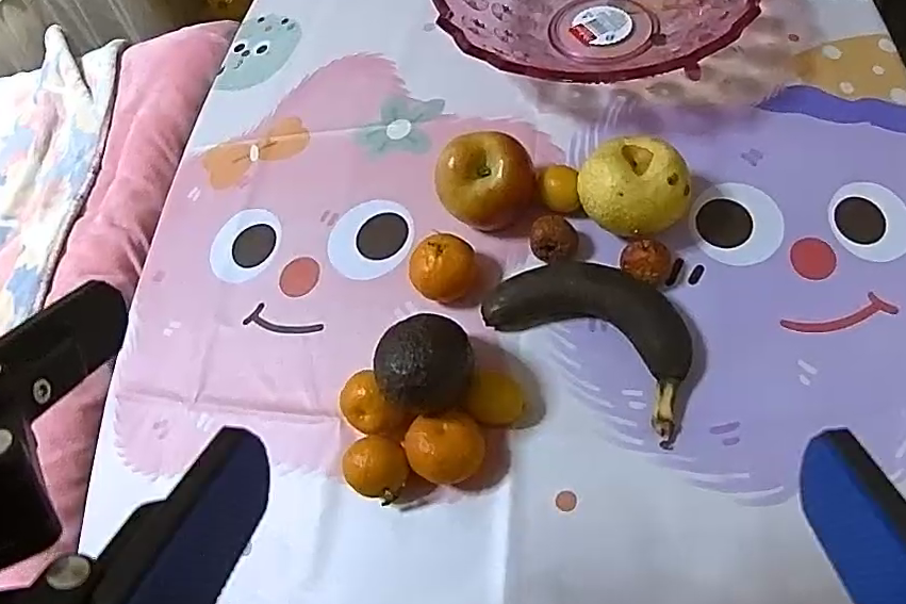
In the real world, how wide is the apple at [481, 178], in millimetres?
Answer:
Approximately 64 mm.
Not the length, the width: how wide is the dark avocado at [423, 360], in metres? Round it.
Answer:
Approximately 0.06 m.
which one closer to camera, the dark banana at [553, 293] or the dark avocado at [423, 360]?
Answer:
The dark avocado.
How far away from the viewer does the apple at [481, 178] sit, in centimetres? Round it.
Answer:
Approximately 42 cm.
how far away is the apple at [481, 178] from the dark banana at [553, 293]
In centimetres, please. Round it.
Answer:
Approximately 9 cm.
